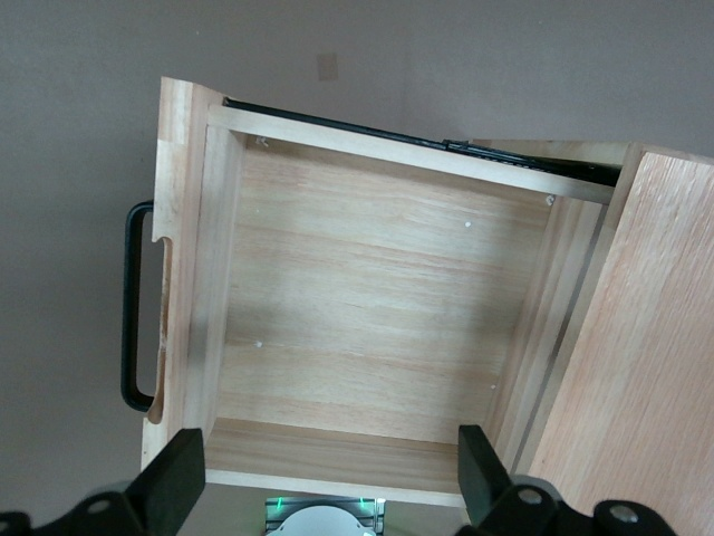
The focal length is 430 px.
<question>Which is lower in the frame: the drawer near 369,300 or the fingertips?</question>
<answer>The fingertips are lower in the frame.</answer>
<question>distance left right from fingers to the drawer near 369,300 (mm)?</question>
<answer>It comes to 22 mm to the right.</answer>
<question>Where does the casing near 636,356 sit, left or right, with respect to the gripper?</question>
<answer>Confirmed: right.</answer>
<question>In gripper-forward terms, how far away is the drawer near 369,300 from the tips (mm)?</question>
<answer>About 231 mm along the axis.</answer>
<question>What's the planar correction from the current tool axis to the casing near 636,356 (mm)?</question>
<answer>Move 196 mm to the right and 23 mm down.</answer>
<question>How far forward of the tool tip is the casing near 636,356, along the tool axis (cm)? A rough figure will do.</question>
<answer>The casing near 636,356 is 12 cm ahead.</answer>
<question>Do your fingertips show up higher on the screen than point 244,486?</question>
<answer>Yes.</answer>
